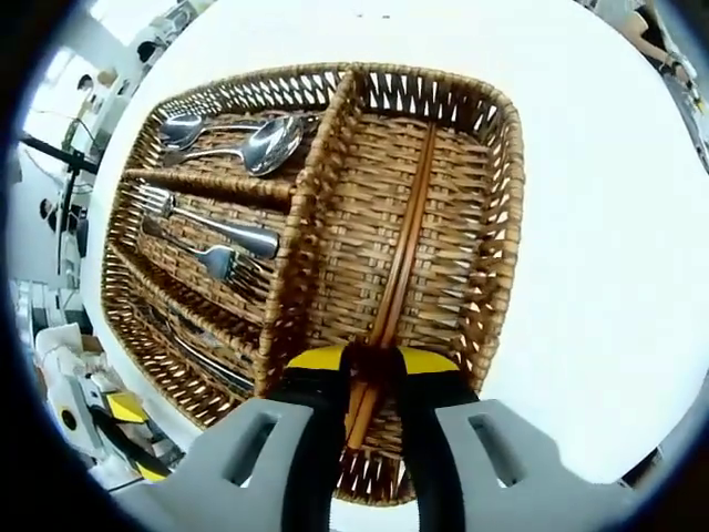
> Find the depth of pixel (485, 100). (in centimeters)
10.0 cm
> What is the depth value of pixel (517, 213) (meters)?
0.081 m
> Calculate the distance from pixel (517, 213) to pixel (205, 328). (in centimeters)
16.4 cm
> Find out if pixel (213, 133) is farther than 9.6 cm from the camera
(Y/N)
Y
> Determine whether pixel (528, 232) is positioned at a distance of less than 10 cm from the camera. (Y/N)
N
